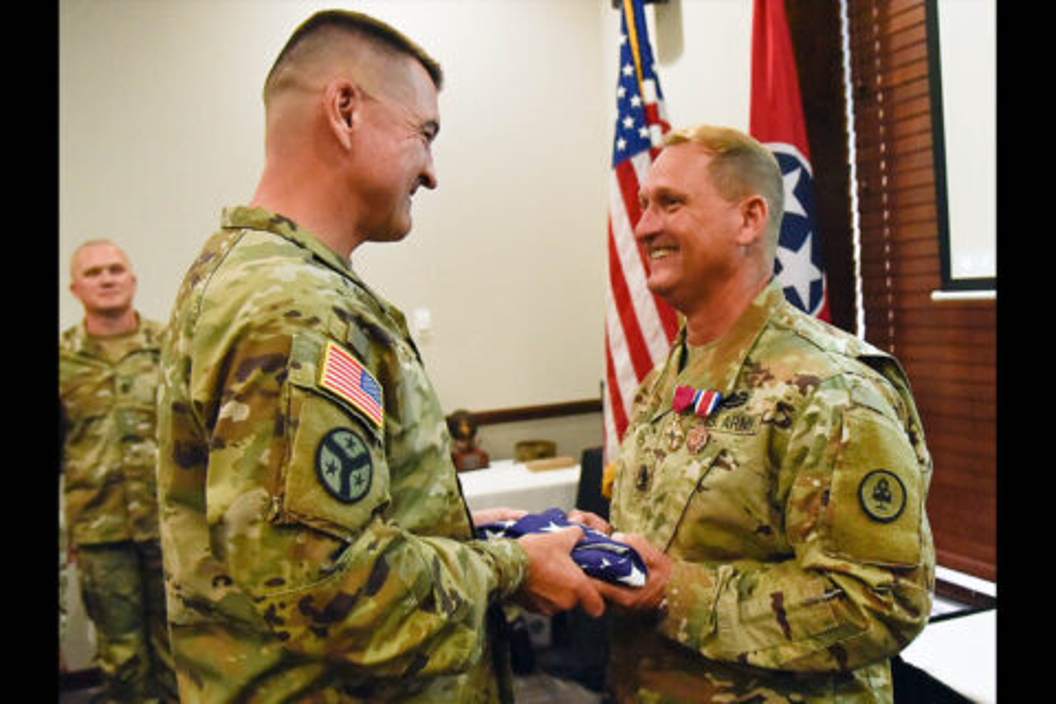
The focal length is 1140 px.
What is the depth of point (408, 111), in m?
1.478
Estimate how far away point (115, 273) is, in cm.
326.6
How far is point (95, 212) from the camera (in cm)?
374.1
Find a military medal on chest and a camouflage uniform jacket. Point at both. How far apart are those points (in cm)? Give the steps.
Military medal on chest: pixel (698, 410), depth ≈ 167.6 cm
Camouflage uniform jacket: pixel (111, 434), depth ≈ 320.6 cm
Difference in the image plane ≈ 142.9 cm
Depth difference = 320.6 − 167.6 = 153.0 cm
Straight-line distance = √(difference in the image plane² + depth difference²) = √(142.9² + 153.0²) = 209.4 cm
